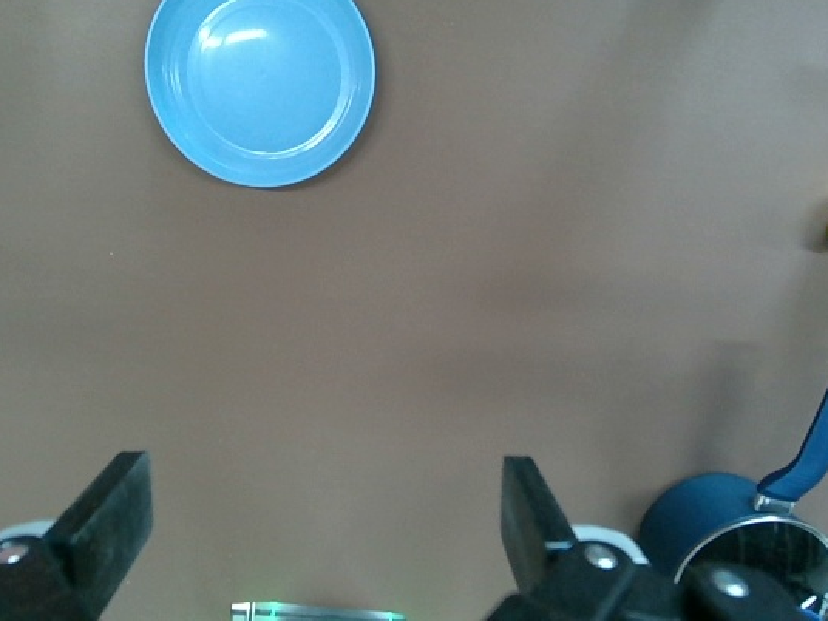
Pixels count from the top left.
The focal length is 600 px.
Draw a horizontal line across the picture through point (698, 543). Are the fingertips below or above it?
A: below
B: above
B
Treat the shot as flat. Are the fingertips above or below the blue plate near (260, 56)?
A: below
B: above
A
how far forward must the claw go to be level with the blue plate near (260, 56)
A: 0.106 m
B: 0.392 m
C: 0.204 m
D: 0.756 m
B
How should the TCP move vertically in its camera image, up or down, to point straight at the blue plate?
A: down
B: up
B
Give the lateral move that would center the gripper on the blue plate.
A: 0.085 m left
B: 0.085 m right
A
